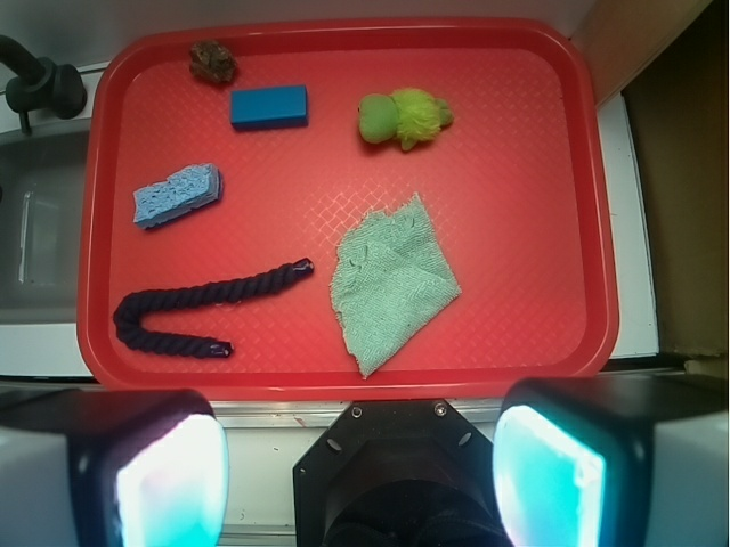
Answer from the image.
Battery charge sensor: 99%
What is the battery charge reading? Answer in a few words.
99%

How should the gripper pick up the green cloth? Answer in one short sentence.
Pinch a raised fold of the fabric and lift it slowly.

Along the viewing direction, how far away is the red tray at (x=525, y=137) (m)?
0.297 meters.

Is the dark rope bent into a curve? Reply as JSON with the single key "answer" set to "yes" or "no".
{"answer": "yes"}

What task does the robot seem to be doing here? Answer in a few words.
Picking up objects from a tray

